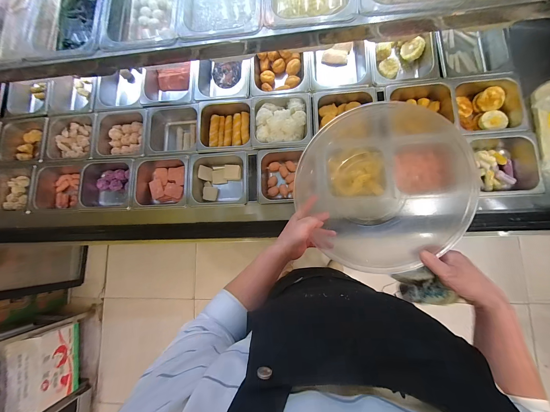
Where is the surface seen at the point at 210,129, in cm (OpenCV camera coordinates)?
(-19.8, -23.7, 71.0)

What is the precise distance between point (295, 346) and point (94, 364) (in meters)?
1.84

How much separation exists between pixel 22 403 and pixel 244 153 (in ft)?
5.10

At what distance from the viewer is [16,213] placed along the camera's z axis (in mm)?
803

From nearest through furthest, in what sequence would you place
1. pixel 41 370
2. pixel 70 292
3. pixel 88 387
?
pixel 41 370
pixel 88 387
pixel 70 292

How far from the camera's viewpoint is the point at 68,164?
0.80 metres

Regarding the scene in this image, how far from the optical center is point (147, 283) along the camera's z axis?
1.63 m

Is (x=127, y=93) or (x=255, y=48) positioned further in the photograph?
(x=127, y=93)

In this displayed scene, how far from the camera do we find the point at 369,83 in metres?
0.65

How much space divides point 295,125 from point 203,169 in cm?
30.4

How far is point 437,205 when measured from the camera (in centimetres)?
46.5

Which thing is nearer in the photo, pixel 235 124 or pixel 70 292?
pixel 235 124

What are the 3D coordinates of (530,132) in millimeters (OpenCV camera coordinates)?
(638, -183, 576)

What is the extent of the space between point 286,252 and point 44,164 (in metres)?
0.88

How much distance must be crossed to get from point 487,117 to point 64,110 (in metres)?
1.33

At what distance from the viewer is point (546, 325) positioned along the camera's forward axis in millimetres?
1186

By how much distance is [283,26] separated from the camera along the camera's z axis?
442 millimetres

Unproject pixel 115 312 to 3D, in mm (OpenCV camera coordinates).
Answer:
(-1051, 700, 1517)

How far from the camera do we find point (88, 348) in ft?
4.60

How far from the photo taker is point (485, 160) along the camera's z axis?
0.61 metres

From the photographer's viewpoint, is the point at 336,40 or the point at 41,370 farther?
the point at 41,370

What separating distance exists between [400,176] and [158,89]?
825 millimetres

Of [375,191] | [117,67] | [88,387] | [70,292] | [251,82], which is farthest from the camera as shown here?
[70,292]
